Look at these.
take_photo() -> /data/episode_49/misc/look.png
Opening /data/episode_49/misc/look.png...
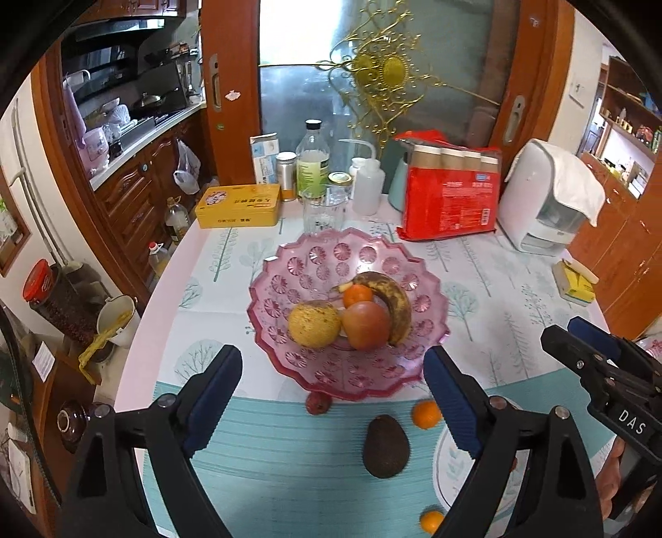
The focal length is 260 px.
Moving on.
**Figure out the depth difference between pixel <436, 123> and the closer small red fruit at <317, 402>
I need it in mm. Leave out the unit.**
232

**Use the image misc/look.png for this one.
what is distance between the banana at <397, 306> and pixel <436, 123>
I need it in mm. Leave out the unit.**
495

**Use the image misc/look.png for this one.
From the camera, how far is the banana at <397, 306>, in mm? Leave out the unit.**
357

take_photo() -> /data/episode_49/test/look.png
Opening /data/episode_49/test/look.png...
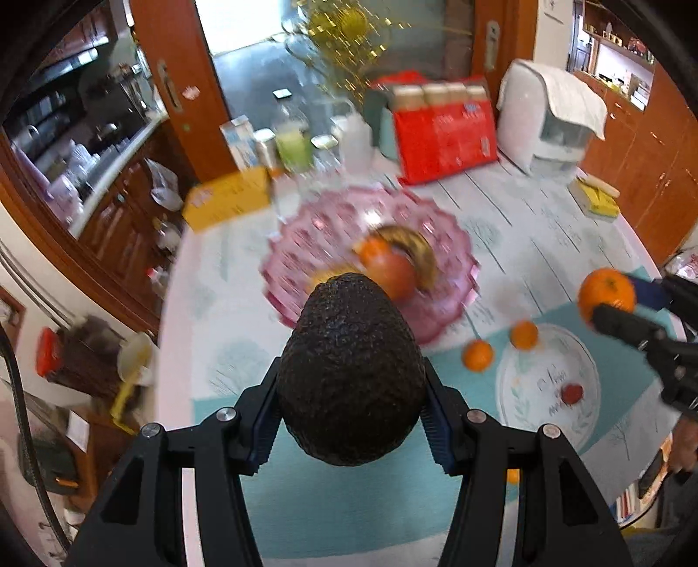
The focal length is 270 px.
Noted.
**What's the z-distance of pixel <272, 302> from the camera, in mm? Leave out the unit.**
305

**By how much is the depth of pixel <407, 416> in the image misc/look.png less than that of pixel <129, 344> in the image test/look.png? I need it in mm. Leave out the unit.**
713

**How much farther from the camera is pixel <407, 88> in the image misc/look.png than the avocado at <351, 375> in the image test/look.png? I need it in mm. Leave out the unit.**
365

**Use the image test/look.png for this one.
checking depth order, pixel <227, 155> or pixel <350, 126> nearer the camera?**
pixel <350, 126>

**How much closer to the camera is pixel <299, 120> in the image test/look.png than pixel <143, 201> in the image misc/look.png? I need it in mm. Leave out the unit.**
661

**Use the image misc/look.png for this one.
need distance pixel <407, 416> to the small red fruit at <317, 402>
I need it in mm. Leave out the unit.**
127

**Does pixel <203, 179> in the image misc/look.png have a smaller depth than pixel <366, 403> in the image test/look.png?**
No

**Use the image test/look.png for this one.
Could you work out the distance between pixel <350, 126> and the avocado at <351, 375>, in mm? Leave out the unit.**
521

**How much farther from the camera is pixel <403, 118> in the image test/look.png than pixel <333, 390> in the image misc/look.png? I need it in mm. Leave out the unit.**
138

